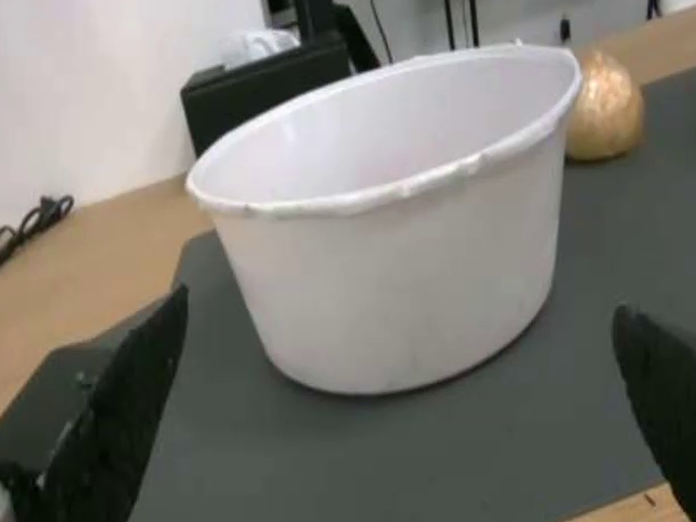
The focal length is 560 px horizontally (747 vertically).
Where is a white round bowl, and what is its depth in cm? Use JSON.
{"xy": [401, 217], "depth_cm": 23.3}
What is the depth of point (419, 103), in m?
0.41
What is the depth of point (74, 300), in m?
0.52
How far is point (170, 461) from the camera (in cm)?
29.4
